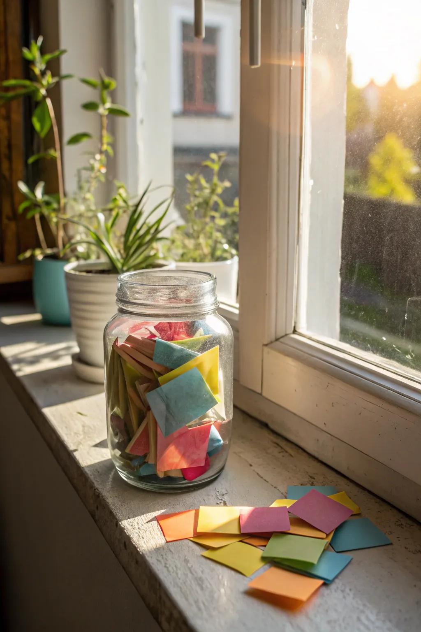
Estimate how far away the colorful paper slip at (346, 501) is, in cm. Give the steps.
Endpoints: (333, 494), (359, 514)
Actual span ≈ 3.2 cm
Span in pixels = √((359 − 333)² + (514 − 494)²) = 33 px
Focal length ≈ 590 px
Distance = focal length × actual span ÷ span in pixels = 590 × 3.2 ÷ 33 = 57.2 cm
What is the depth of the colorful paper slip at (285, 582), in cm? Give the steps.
Endpoints: (248, 588), (322, 581)
Actual span ≈ 5.7 cm
Span in pixels = √((322 − 248)² + (588 − 581)²) = 74 px
Distance = focal length × actual span ÷ span in pixels = 590 × 5.7 ÷ 74 = 45.4 cm
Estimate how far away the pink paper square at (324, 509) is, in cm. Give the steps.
Endpoints: (298, 499), (341, 524)
Actual span ≈ 4.6 cm
Span in pixels = √((341 − 298)² + (524 − 499)²) = 50 px
Distance = focal length × actual span ÷ span in pixels = 590 × 4.6 ÷ 50 = 54.3 cm
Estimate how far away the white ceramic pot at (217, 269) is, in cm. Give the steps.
Endpoints: (175, 267), (238, 267)
Actual span ≈ 10.7 cm
Span in pixels = 238 − 175 = 63 px
Distance = focal length × actual span ÷ span in pixels = 590 × 10.7 ÷ 63 = 100.2 cm
